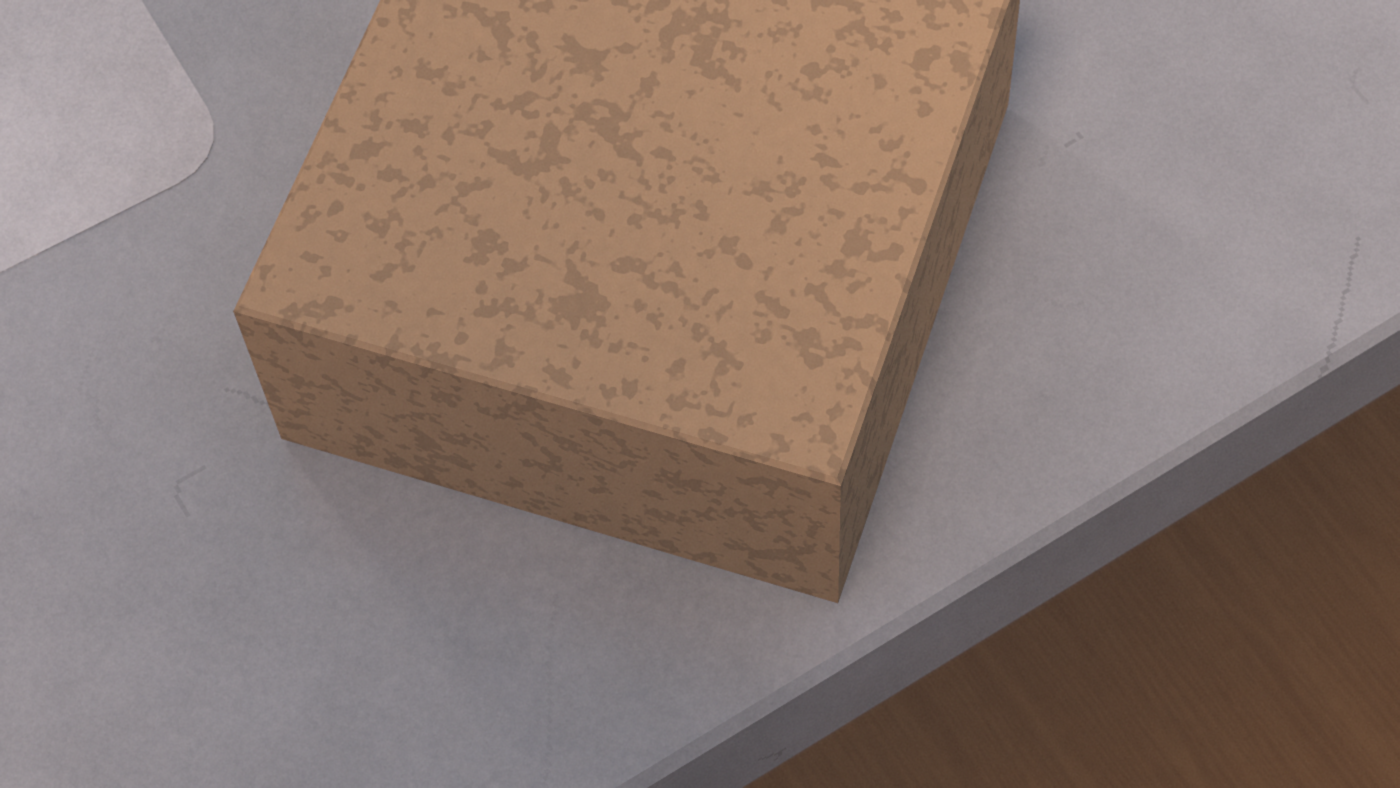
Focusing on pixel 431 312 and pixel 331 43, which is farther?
pixel 331 43

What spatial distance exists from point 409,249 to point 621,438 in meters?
0.044

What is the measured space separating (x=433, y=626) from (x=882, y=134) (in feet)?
0.344

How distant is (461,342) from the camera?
0.413 metres

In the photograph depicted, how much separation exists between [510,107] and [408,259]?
1.21 inches

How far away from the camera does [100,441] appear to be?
45.7cm

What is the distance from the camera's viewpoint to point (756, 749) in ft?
1.455

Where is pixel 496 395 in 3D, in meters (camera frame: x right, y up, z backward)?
(-0.030, 0.000, -0.412)

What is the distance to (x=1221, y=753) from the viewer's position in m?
1.060

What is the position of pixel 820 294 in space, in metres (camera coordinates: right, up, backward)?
(0.018, 0.015, -0.414)

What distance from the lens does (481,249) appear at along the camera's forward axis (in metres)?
0.420

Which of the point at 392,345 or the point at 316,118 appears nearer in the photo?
the point at 392,345

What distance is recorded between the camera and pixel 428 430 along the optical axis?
432mm

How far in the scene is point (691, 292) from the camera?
1.362 feet

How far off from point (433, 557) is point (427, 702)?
25 millimetres

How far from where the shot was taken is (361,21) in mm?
495

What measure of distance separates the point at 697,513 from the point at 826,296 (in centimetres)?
4.0

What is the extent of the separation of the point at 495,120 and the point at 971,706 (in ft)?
2.217

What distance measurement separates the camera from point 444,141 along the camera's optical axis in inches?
16.90

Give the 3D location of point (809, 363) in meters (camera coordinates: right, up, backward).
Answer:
(0.016, 0.004, -0.409)
